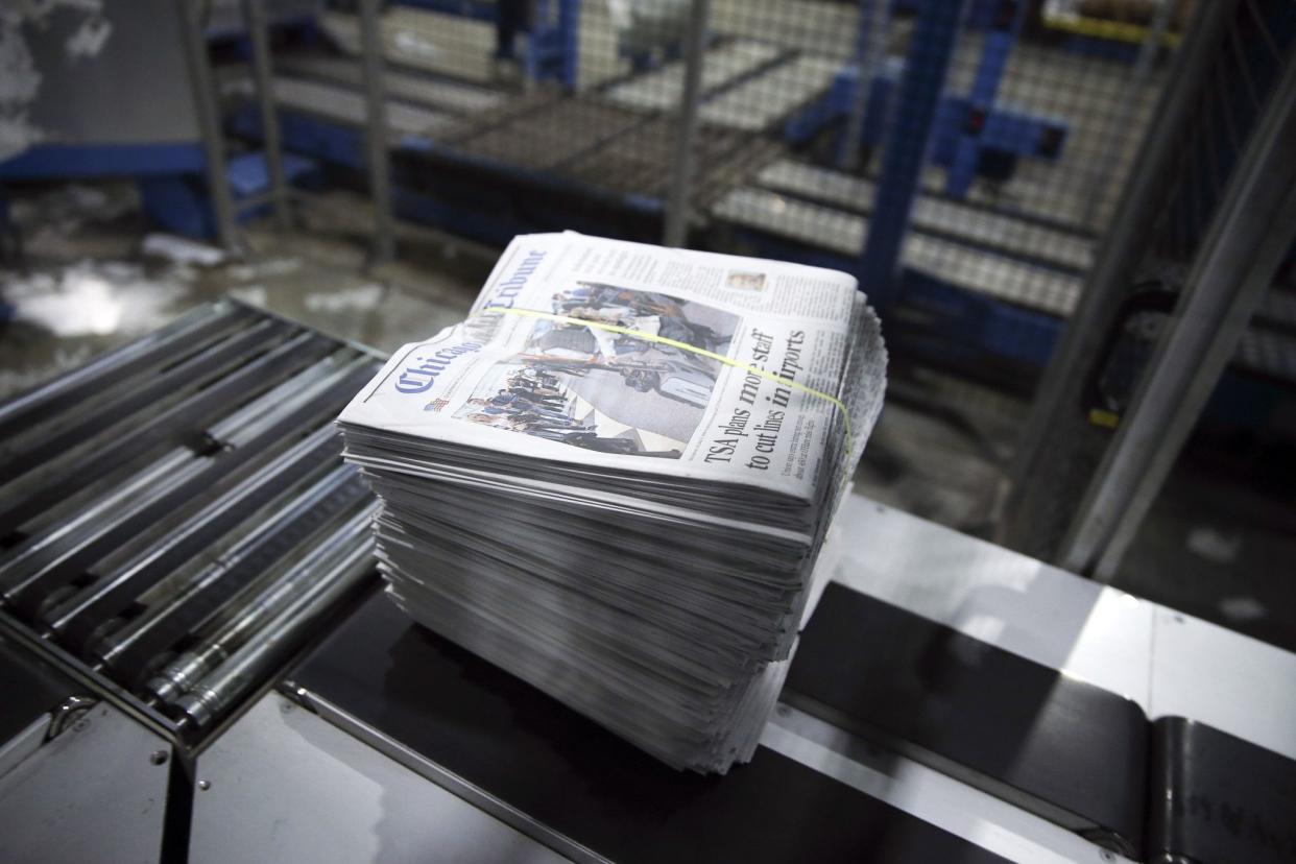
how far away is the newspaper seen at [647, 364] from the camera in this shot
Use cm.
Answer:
67.9 centimetres
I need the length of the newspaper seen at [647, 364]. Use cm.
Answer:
32.6 centimetres
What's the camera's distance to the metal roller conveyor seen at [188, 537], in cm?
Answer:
77.1 centimetres
